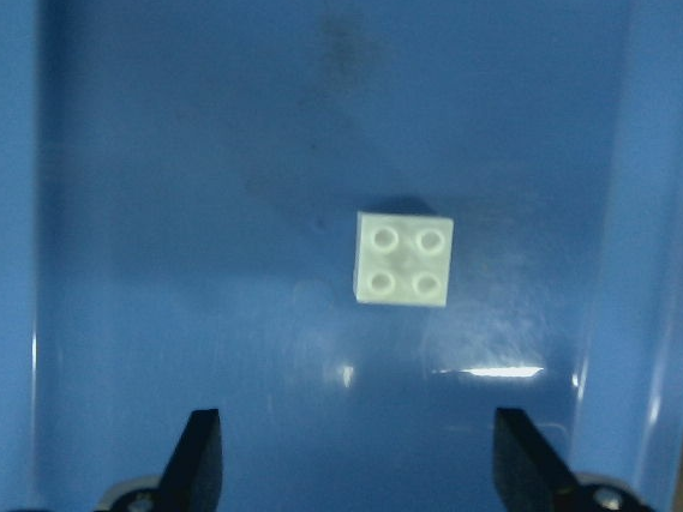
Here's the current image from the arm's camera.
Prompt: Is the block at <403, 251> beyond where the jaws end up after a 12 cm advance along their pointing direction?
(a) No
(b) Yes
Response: a

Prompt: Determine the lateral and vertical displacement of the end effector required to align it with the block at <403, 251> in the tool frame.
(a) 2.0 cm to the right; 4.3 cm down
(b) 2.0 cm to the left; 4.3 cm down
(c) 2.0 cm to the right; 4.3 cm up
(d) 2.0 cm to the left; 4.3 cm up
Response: c

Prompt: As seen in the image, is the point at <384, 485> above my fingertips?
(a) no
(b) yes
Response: a

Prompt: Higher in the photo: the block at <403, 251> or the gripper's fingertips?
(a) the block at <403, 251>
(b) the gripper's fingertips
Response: a

